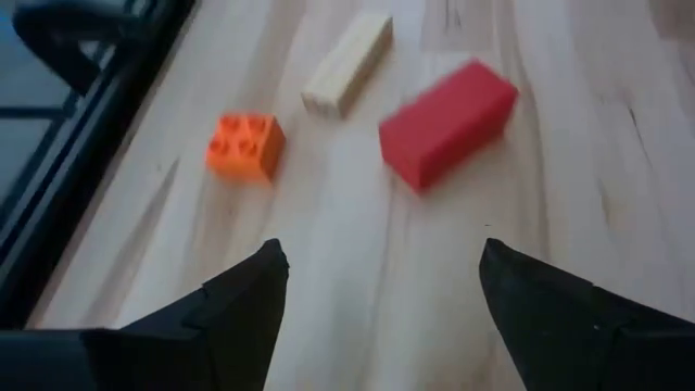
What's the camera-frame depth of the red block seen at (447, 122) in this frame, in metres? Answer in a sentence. Judging by eye, the red block seen at (447, 122) is 0.158 meters from the camera.
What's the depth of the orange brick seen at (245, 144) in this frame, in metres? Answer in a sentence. Judging by eye, the orange brick seen at (245, 144) is 0.181 meters from the camera.
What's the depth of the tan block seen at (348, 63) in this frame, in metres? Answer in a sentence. Judging by eye, the tan block seen at (348, 63) is 0.206 meters from the camera.
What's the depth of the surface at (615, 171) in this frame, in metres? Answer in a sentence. Judging by eye, the surface at (615, 171) is 0.166 meters from the camera.
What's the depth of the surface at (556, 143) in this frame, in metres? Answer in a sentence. Judging by eye, the surface at (556, 143) is 0.177 meters from the camera.
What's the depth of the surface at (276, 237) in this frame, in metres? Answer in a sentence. Judging by eye, the surface at (276, 237) is 0.176 meters from the camera.
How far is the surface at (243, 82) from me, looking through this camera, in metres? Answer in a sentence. The camera depth at the surface at (243, 82) is 0.233 meters.
